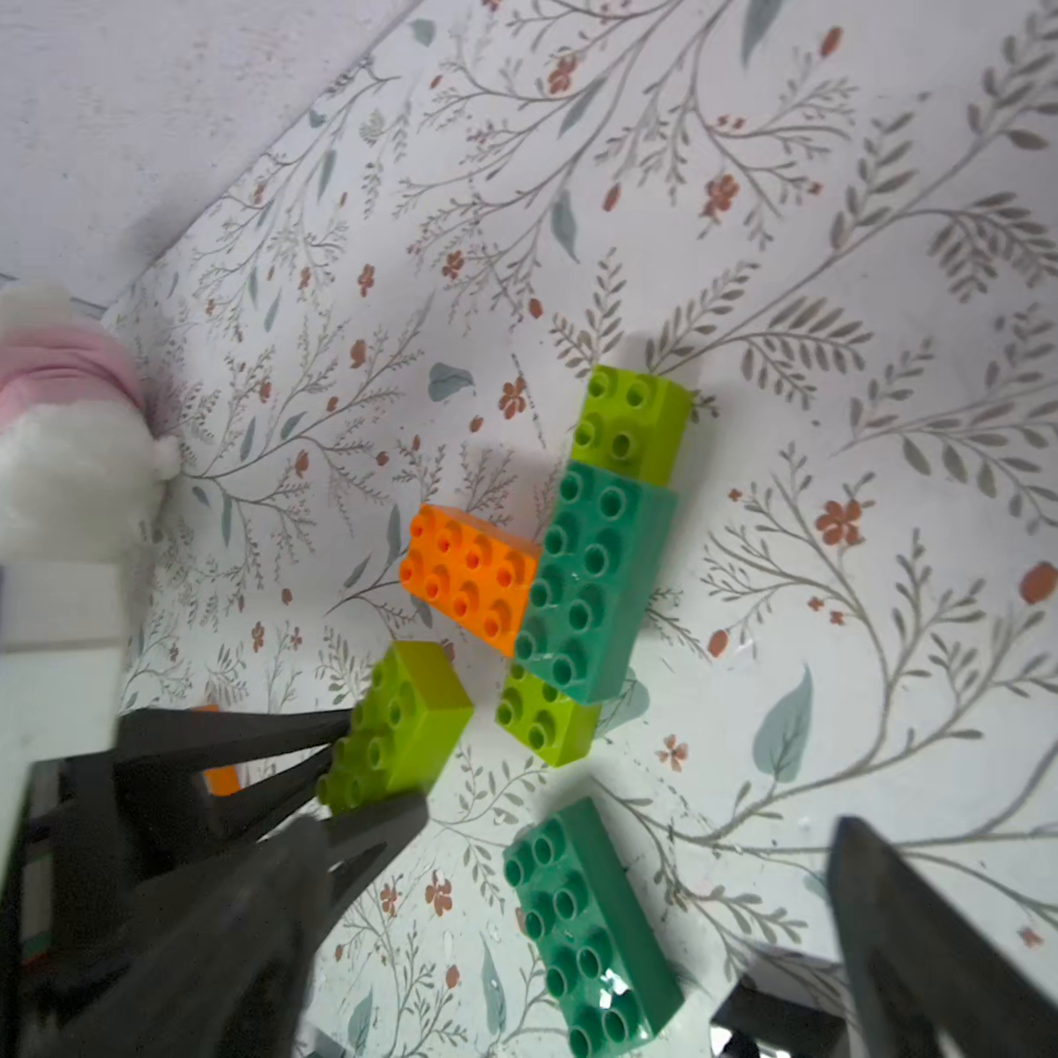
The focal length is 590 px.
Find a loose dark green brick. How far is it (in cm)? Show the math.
Position in the image: (592, 933)
Edge pixels: (541, 957), (641, 907)
Apparent span = sqrt((641 - 541)**2 + (957 - 907)**2) = 112 px
Real span ~ 3.7 cm
Distance from the camera = focal length * real span / apparent span = 590 * 3.7 / 112 = 19.5 cm
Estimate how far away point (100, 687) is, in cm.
11.8
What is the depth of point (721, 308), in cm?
20.4
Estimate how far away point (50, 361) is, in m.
0.433
